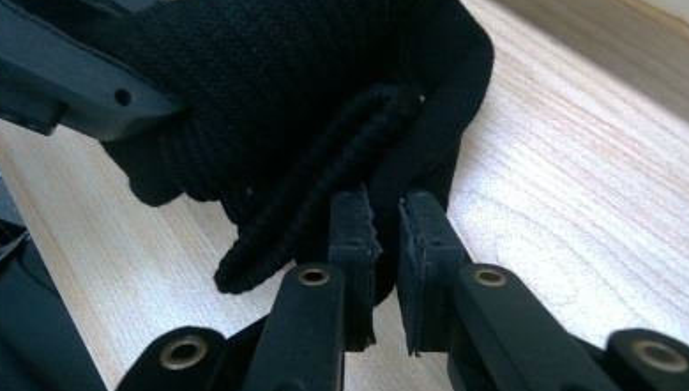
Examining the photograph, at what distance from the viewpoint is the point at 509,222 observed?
11.2 centimetres

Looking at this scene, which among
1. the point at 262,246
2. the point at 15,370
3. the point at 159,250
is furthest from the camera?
the point at 15,370

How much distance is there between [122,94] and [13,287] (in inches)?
9.92

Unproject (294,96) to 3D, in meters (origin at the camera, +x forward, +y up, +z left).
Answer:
(0.077, 0.020, 0.010)

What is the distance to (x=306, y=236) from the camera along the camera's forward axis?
3.64 inches

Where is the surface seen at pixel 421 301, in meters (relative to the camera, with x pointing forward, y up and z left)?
(0.064, -0.018, -0.013)

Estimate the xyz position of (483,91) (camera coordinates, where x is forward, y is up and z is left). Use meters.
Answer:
(0.094, 0.026, -0.034)

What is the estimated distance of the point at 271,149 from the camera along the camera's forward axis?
8.4cm

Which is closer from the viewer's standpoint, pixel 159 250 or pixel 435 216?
pixel 435 216

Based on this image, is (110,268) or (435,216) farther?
(110,268)

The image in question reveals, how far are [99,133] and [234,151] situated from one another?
26 mm

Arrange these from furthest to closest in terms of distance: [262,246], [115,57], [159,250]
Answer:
[159,250], [262,246], [115,57]

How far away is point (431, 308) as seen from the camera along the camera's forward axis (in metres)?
0.065

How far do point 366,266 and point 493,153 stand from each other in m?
0.074

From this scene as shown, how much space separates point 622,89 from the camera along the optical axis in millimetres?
112

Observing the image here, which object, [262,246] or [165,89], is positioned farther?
[262,246]

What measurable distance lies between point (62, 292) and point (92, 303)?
0.016m

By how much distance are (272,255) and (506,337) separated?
0.060 m

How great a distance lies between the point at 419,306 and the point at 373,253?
1.2cm

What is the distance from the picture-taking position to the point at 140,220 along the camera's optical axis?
14.8cm

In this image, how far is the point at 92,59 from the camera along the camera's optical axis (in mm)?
64

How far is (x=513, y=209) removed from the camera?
113mm

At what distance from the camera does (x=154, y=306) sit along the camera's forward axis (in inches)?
5.41
